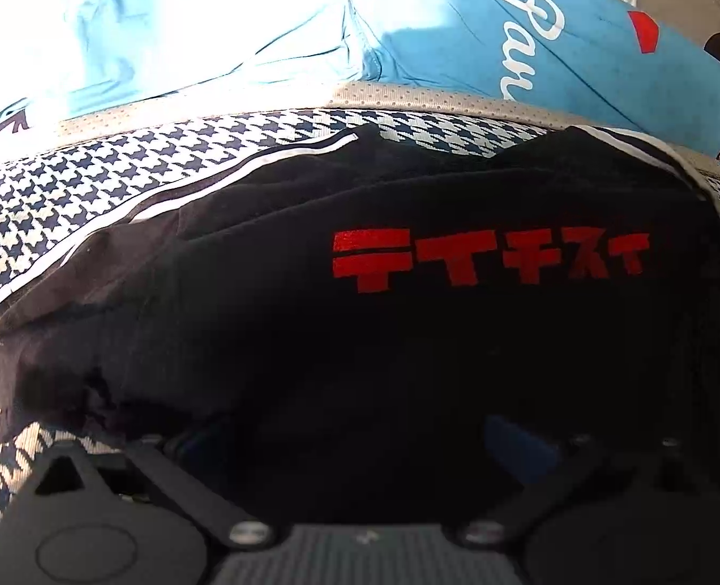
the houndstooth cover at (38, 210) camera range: 8.5 in.
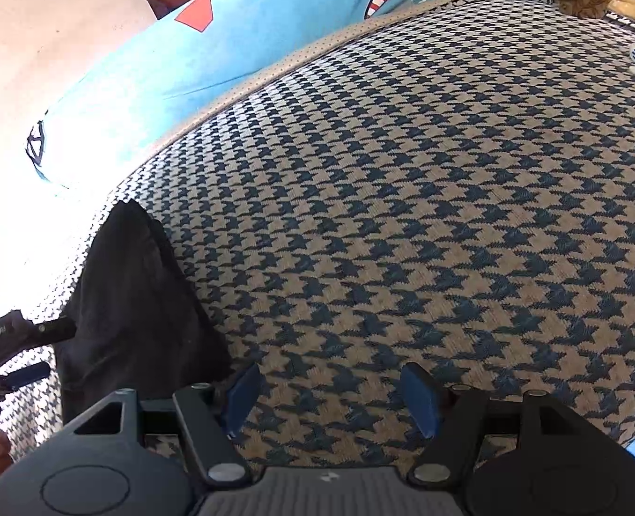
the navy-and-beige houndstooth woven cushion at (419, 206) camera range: 8.8 in.
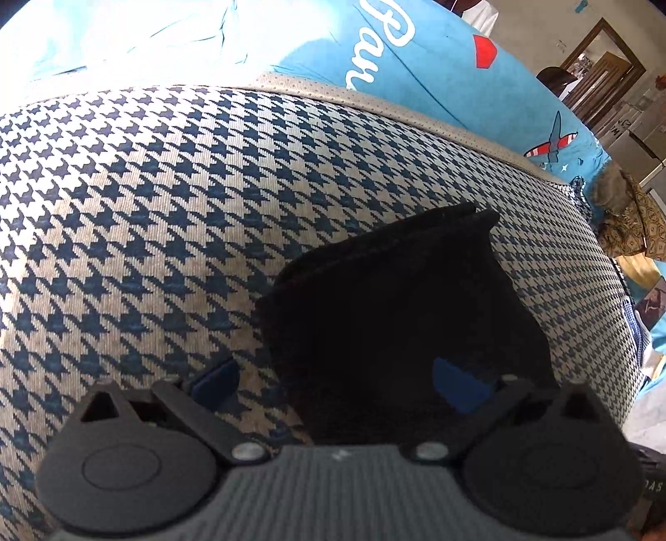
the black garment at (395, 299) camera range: 7.0 in.
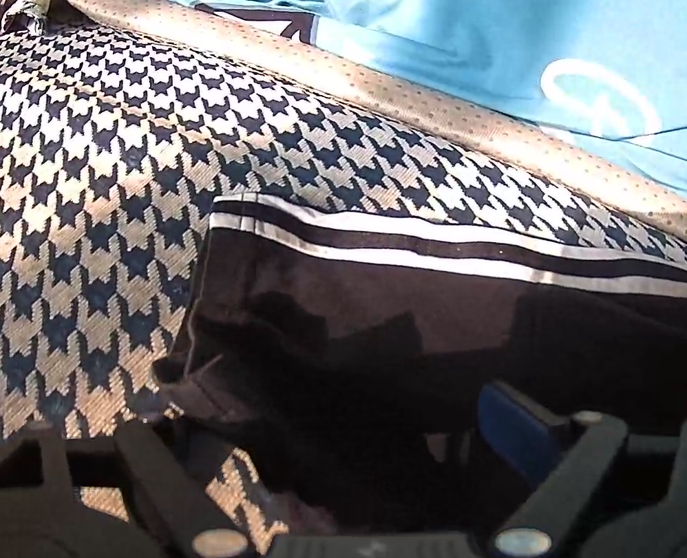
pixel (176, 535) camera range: 2.5 in.
